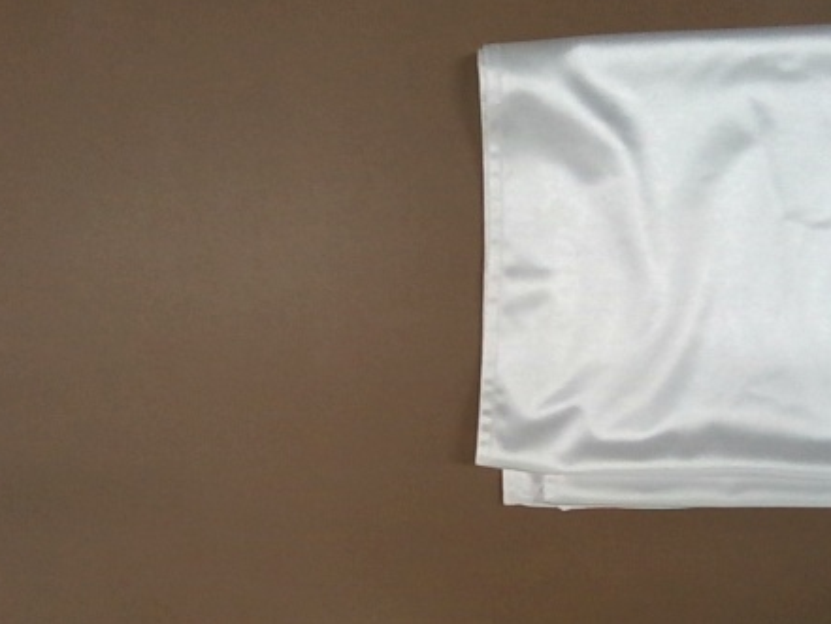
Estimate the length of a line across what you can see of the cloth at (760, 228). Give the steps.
Real span: about 34.9 cm
Edge pixels: (760, 32), (760, 506)
Apparent span = 506 - 32 = 474 px
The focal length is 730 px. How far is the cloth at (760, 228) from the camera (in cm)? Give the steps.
Depth = focal length * real span / apparent span = 730 * 34.9 / 474 = 53.7 cm
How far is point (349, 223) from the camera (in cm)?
56.6
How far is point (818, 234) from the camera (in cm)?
54.0
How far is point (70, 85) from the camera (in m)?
0.564
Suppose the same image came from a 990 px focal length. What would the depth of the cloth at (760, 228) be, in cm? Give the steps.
Depth = focal length * real span / apparent span = 990 * 34.9 / 474 = 72.9 cm
